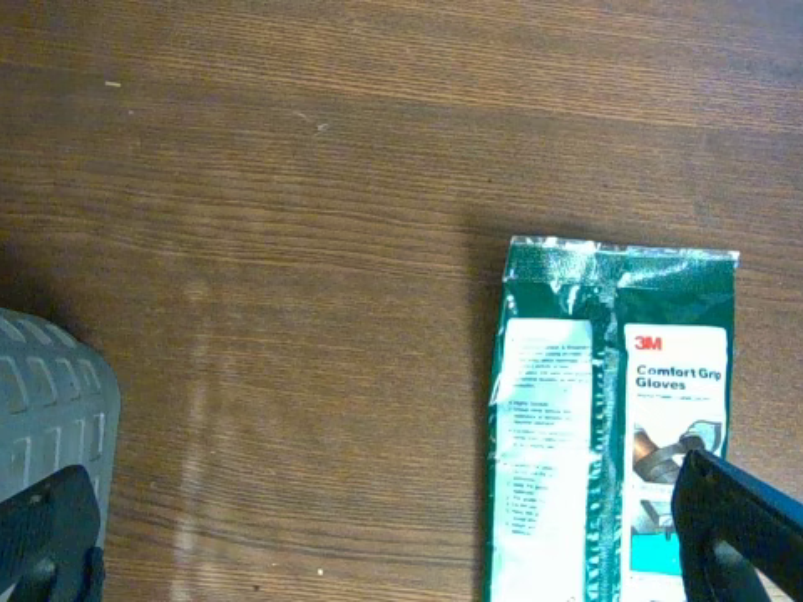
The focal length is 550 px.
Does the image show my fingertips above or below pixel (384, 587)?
Above.
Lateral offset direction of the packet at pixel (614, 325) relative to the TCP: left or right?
Right.
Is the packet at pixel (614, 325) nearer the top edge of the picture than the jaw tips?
Yes.
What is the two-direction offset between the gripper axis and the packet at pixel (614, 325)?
Right by 13.5 cm and down by 7.1 cm.
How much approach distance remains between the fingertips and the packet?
Approximately 19.4 cm.
